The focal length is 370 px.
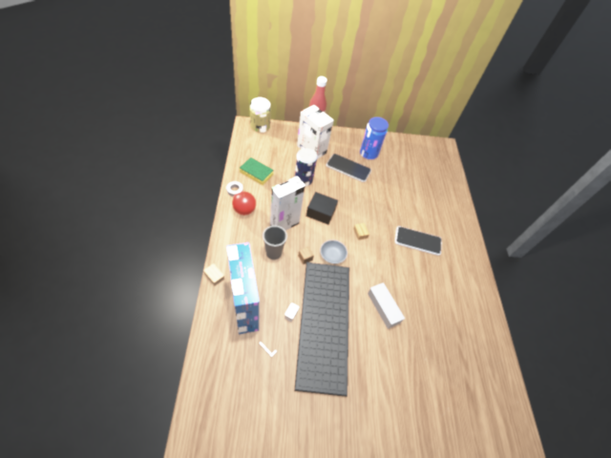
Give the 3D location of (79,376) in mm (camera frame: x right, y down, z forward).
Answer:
(-956, 625, 1581)

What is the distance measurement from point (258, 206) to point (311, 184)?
20.9 centimetres

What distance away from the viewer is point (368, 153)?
1366mm

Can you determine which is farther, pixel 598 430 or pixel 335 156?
pixel 598 430

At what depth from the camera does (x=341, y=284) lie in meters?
1.07

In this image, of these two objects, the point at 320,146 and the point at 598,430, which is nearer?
the point at 320,146

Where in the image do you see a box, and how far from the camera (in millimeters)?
(286,203), 1058 millimeters

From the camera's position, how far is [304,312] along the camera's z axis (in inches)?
39.98

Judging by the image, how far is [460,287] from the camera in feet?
3.69

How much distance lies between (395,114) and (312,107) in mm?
414

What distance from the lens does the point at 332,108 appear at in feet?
4.93

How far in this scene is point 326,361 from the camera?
0.94m

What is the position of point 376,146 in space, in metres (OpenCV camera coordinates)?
(0.255, -0.296, 1.337)

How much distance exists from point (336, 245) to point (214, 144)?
5.163 feet

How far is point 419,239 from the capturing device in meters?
1.20

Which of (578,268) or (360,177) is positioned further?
(578,268)

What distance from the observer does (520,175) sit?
2.57m

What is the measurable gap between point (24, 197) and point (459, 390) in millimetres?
2306

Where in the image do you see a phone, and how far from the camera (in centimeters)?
(348,167), 135.2 centimeters

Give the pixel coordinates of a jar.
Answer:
[260, 114]
